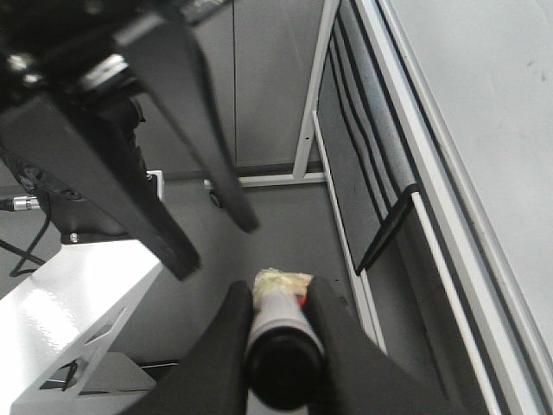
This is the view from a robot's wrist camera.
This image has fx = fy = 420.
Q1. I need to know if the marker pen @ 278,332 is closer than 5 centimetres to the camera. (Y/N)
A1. N

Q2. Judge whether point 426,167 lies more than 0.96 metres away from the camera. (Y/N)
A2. N

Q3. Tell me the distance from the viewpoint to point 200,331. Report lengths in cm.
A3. Roughly 111.5 centimetres

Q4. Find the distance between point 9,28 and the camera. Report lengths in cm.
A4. Roughly 11.8 centimetres

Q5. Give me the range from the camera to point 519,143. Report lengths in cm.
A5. Roughly 33.2 centimetres

